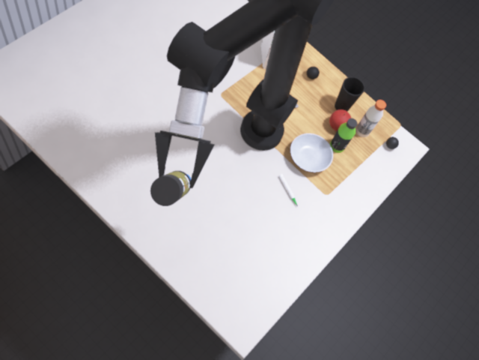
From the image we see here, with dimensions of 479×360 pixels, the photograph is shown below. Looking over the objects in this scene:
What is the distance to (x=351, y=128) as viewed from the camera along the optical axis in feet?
5.12

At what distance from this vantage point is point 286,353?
198.4 centimetres

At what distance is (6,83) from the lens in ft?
5.23

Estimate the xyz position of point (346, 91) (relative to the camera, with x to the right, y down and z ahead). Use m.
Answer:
(0.324, -0.269, 1.638)

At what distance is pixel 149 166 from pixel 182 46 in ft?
1.71

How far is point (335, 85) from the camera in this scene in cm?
178.7

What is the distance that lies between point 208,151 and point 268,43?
67.5 cm

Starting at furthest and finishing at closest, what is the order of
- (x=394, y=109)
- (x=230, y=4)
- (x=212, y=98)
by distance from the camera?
(x=394, y=109)
(x=230, y=4)
(x=212, y=98)

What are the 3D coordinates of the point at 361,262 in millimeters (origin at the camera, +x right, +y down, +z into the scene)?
(494, 333, 2191)

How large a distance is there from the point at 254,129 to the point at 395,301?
39.71 inches

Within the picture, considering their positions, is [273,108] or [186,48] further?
[273,108]

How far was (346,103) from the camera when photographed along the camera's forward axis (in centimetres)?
168.6

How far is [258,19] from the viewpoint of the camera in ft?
3.50

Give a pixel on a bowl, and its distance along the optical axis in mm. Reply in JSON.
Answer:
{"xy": [311, 152], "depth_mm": 1652}

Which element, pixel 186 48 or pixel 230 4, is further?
pixel 230 4

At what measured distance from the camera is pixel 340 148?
164.7cm

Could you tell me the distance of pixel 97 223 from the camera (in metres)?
2.09

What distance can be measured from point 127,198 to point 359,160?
71.3 centimetres

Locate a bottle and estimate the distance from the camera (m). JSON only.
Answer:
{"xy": [370, 118], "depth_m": 1.625}
